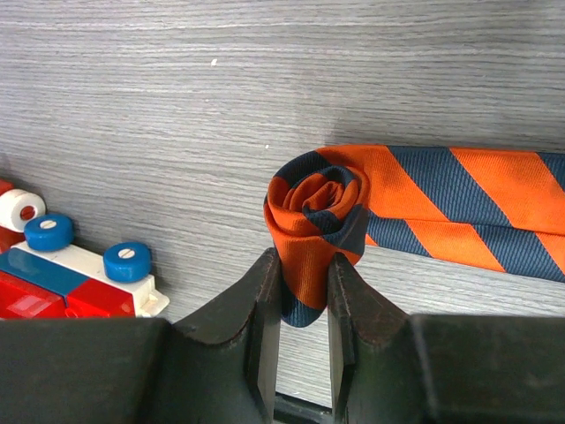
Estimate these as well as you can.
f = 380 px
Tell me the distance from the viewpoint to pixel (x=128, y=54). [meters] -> Approximately 0.196 m
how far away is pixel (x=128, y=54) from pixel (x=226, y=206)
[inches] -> Approximately 3.6 in
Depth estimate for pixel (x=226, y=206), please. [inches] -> Approximately 8.4 in
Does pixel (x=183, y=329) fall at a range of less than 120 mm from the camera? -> Yes
